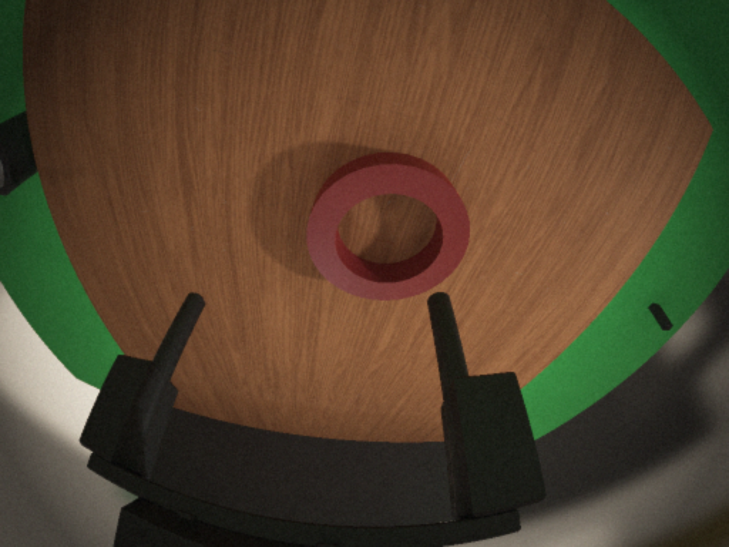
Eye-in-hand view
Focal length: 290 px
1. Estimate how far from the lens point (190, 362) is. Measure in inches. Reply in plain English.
The range from the camera to point (190, 362) is 14.5 inches.
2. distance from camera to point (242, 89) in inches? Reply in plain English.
The range from the camera to point (242, 89) is 5.8 inches.
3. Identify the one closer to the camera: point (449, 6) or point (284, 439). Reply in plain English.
In the comparison between point (449, 6) and point (284, 439), the closer to the camera is point (449, 6).
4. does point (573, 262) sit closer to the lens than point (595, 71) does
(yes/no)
No
